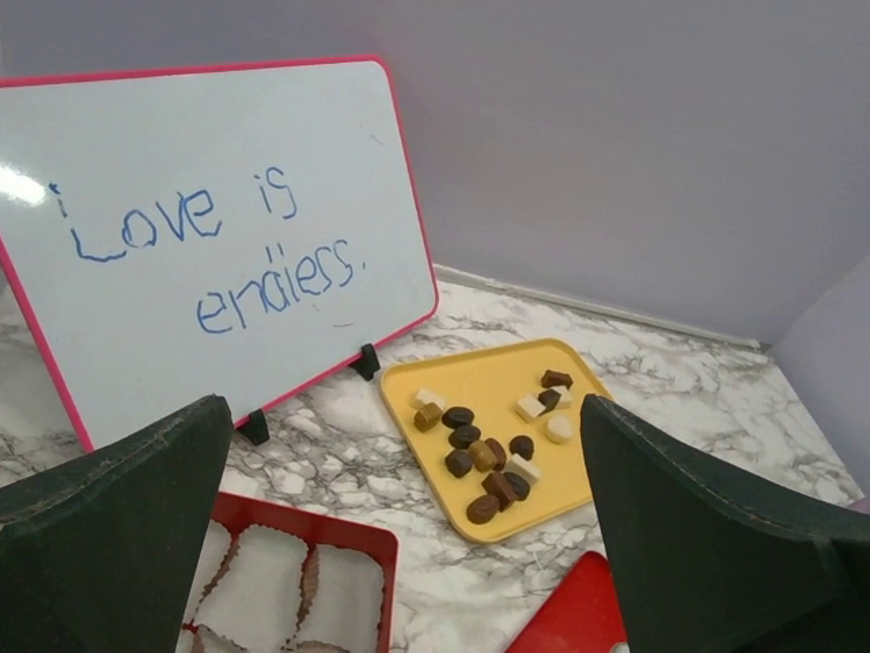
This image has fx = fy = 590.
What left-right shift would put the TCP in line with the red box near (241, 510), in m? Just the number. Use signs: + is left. 0.140
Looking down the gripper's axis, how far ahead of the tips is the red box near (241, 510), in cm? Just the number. 10.8
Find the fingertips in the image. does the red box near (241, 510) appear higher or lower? lower
